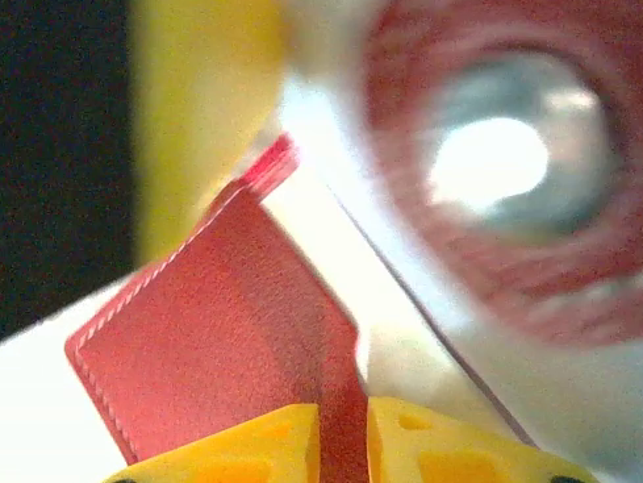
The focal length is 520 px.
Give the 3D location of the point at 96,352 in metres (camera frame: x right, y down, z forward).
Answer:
(-0.053, 0.026, 0.123)

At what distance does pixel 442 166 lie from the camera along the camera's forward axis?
0.311ft

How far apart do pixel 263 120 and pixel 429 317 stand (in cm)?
4.8

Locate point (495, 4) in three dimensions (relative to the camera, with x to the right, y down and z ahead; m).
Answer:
(0.032, -0.043, 0.091)

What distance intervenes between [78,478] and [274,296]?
0.07m

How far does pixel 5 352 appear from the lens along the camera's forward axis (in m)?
0.14

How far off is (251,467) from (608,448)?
0.189ft

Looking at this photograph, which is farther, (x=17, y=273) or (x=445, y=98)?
(x=445, y=98)

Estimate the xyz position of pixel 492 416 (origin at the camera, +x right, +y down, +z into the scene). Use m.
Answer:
(0.031, 0.031, 0.091)

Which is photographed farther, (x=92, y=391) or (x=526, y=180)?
(x=92, y=391)

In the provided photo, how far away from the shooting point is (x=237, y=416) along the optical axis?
0.362ft

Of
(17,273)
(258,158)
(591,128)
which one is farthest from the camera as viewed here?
(258,158)

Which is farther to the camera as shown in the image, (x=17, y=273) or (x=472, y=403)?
(x=472, y=403)

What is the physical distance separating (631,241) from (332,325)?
56 mm

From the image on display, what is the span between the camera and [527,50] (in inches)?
3.49

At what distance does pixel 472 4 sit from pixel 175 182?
7.0 centimetres

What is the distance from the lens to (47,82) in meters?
0.04

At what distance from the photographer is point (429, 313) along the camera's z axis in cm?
9.6

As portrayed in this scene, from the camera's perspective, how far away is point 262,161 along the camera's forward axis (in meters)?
0.11

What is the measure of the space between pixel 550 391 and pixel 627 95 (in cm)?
5.2

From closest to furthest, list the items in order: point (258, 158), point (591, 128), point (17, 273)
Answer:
1. point (17, 273)
2. point (591, 128)
3. point (258, 158)

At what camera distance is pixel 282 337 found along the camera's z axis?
107 millimetres

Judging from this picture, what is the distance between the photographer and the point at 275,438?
78 mm
